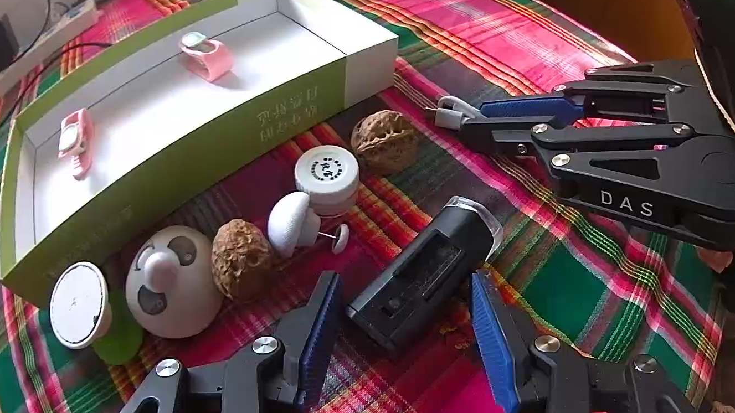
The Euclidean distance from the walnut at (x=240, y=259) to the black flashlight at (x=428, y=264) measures 6.4 centimeters.
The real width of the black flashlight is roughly 2.4 centimeters.
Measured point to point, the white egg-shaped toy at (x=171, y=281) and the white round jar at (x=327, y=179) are 7.4 centimeters apart.
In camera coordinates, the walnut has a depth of 10.1 centimeters.
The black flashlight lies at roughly 11.6 centimeters from the camera.
